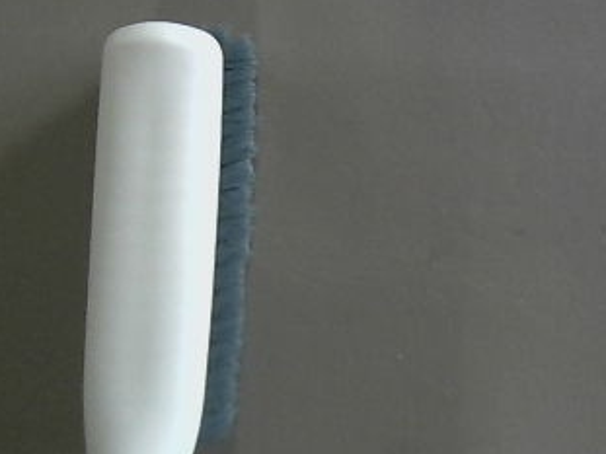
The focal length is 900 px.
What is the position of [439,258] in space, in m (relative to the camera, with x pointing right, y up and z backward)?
(0.050, -0.011, -0.327)

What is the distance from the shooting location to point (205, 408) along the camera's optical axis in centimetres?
34.7

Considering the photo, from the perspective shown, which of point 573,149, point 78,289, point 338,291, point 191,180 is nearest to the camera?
point 191,180

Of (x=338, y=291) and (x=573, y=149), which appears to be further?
(x=338, y=291)

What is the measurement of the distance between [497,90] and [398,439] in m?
0.13

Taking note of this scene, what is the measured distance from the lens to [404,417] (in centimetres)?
33.2

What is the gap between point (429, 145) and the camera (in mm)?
326

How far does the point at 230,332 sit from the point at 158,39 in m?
0.12

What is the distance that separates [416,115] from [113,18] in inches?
4.79

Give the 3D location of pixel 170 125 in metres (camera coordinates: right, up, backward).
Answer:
(-0.041, 0.032, -0.287)

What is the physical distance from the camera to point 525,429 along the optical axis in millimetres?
323

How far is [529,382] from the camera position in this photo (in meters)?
0.32

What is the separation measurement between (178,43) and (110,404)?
4.51 inches

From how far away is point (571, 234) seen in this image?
31.6 cm

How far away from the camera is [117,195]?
29.1 cm

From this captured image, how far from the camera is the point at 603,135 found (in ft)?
1.02

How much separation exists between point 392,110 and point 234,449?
0.458ft

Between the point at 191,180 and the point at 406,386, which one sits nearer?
the point at 191,180

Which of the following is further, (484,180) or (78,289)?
(78,289)

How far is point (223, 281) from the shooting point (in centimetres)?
34.2

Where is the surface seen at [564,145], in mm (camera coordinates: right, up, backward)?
(94, 29, -315)

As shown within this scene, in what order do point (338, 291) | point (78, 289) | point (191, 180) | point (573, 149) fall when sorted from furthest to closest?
1. point (78, 289)
2. point (338, 291)
3. point (573, 149)
4. point (191, 180)

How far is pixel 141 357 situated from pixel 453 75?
0.14 meters
